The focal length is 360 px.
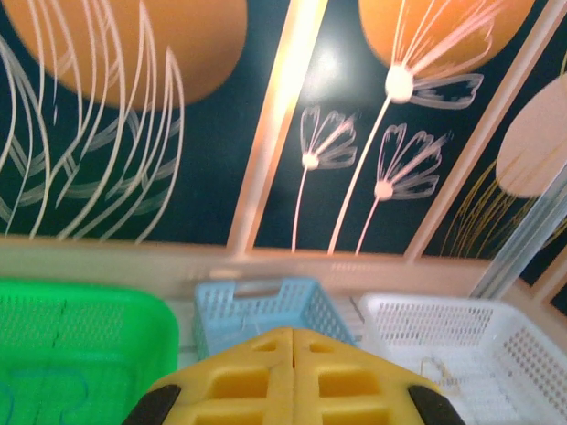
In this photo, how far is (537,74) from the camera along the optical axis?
55.0cm

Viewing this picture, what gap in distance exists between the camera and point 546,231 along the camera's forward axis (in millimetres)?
726

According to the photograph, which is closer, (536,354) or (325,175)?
(325,175)

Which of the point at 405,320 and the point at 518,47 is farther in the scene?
the point at 405,320

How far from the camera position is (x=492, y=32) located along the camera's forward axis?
49.1 centimetres

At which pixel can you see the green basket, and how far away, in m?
(67,360), 0.448 m

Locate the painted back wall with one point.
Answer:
[176, 177]

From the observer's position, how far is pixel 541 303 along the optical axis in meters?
0.732

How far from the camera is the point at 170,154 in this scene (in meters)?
0.460

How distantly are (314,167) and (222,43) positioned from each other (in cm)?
21.0

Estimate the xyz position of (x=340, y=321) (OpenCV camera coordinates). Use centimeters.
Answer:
(8.6, 16.3, 54.1)

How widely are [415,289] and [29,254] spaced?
699mm

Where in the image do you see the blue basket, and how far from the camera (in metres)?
[258, 310], 0.591 metres

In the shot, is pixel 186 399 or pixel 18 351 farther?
pixel 18 351

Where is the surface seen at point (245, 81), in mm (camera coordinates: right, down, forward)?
(-46, -158, 436)

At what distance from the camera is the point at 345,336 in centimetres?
52.8

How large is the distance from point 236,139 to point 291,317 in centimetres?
32.1

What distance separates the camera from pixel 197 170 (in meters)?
0.483

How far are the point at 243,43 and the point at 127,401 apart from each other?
0.446 meters

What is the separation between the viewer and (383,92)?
1.626 feet
